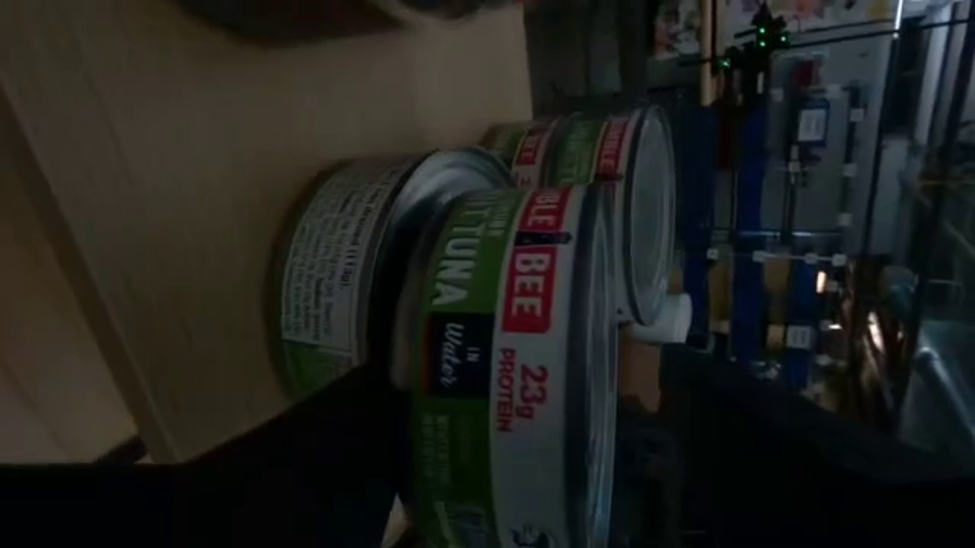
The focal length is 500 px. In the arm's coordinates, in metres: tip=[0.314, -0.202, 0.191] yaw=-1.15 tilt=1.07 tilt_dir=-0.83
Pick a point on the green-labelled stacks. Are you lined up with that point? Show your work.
Green-labelled stacks: pixel (518, 350)
Going straight down, the gripper lands at: (344, 333)
Gap right in the image ~ -0.028 m (as if seen from straight overhead; perspective puts the point's pixel right of the landing spot)
Gap up in the image ~ 0.008 m (as if seen from straight overhead; perspective puts the point's pixel below the landing spot)
Image right, in the arm's axes = (cos(yaw), sin(yaw)) = (cos(-1.15), sin(-1.15)) = (0.408, -0.913)
Image up, in the arm's axes = (-sin(yaw), cos(yaw)) = (0.913, 0.408)
Move = gap right * image right + gap up * image up = -0.028 * (0.408, -0.913) + 0.008 * (0.913, 0.408) = (-0.004, 0.029) m
Goal = tip + move = (0.314, -0.202) + (-0.004, 0.029) = (0.310, -0.173) m
Distance to move = sqrt((-0.004)**2 + 0.029**2) = 0.029 m
Lined up (within 0.02 m)? 0.029 >= 0.02, so no
